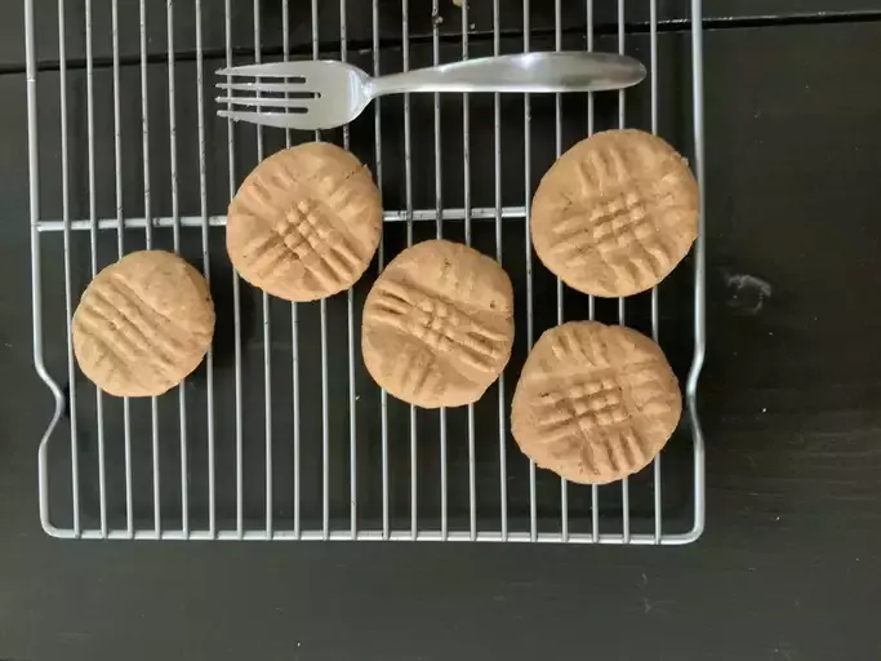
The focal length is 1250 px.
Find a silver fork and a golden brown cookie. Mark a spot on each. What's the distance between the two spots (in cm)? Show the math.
Silver fork: pixel (356, 87), depth ≈ 52.7 cm
Golden brown cookie: pixel (615, 213), depth ≈ 51.1 cm
Difference in the image plane ≈ 12.0 cm
Depth difference = 52.7 - 51.1 = 1.6 cm
Total distance = √(difference in the image plane² + depth difference²) = √(12.0² + 1.6²) = 12.1 cm
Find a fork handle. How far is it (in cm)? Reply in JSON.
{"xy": [517, 75], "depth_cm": 50.8}
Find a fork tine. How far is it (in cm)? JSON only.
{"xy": [275, 119], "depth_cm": 53.2}
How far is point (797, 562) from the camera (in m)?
0.530
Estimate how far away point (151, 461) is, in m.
0.565
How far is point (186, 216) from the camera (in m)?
0.556
